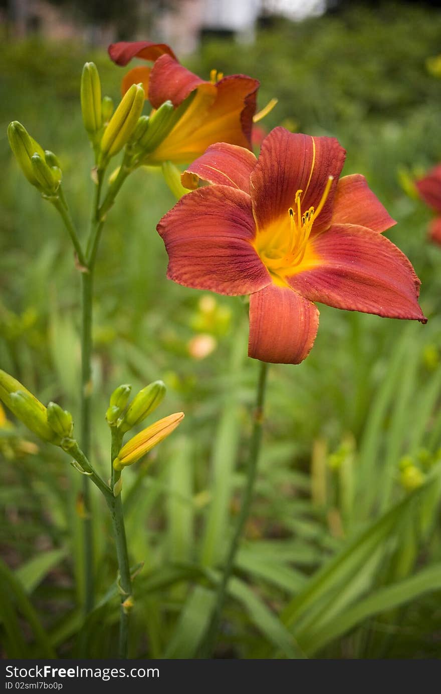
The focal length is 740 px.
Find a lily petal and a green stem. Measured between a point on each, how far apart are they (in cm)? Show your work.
Lily petal: at (359, 274), depth ≈ 29.9 cm
Green stem: at (85, 429), depth ≈ 36.4 cm
Difference in the image plane ≈ 14.1 cm
Depth difference = 36.4 − 29.9 = 6.5 cm
Straight-line distance = √(difference in the image plane² + depth difference²) = √(14.1² + 6.5²) = 15.5 cm
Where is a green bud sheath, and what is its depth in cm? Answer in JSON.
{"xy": [123, 121], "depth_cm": 30.0}
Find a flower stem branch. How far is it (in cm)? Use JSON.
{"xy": [241, 516], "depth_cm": 37.3}
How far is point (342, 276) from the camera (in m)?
0.302
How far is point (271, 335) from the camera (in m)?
0.276
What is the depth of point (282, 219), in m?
0.328
